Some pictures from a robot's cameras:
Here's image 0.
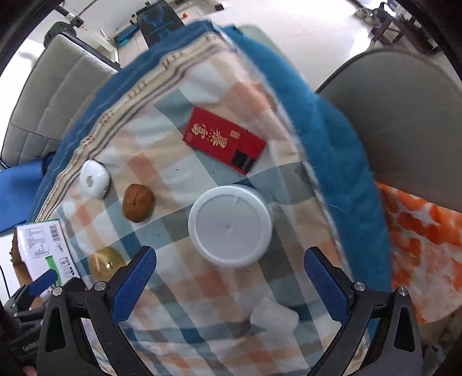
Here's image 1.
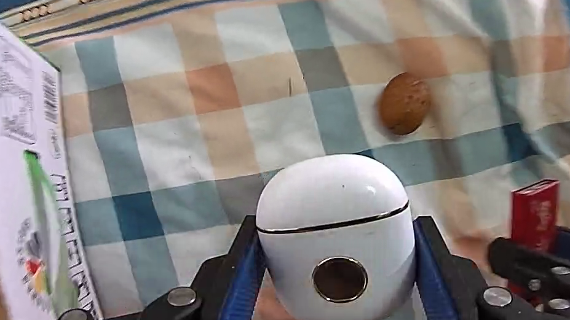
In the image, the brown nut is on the right.
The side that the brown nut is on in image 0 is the left.
